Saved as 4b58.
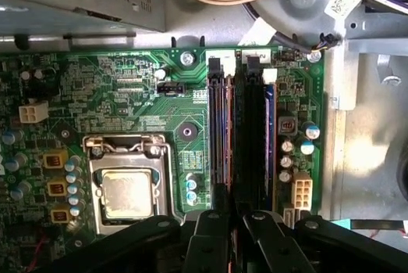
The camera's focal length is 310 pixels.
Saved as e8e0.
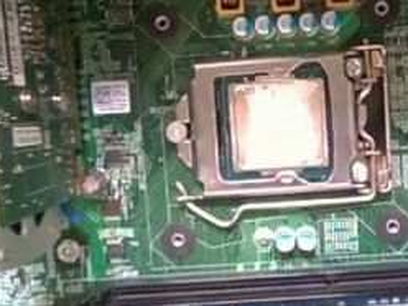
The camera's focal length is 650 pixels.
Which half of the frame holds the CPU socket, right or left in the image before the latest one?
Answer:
Left
